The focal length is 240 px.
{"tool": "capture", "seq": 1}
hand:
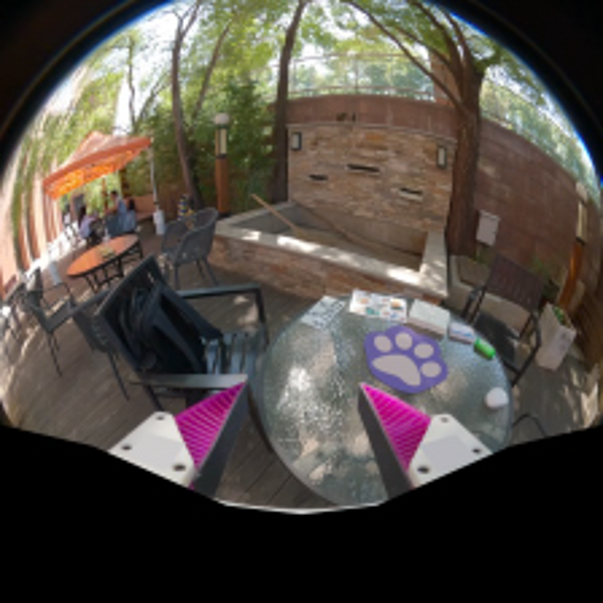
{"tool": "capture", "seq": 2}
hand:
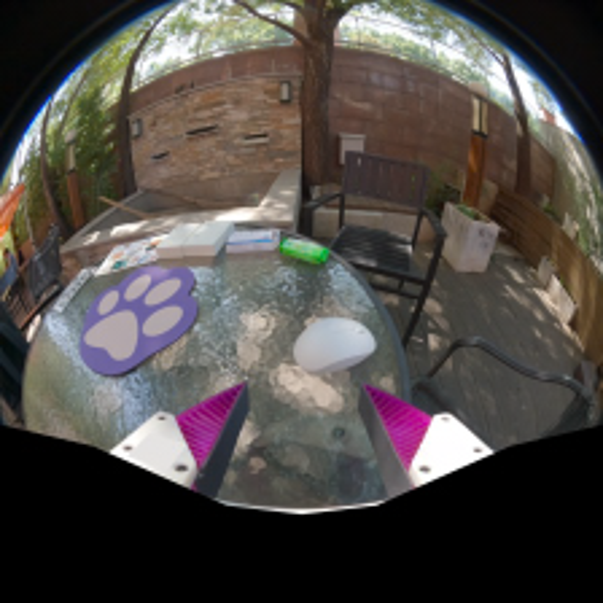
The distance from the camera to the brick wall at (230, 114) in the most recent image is 2.13 m.
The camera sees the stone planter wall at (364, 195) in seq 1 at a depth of 3.11 m.
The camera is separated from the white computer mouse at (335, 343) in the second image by 0.24 m.
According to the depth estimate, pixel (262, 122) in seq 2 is 2.25 m from the camera.
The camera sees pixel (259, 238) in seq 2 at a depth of 0.46 m.
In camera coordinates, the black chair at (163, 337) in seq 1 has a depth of 0.71 m.
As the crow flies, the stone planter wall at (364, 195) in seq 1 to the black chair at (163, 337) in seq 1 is 3.24 m.
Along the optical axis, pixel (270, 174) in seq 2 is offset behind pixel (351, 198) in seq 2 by 0.41 m.
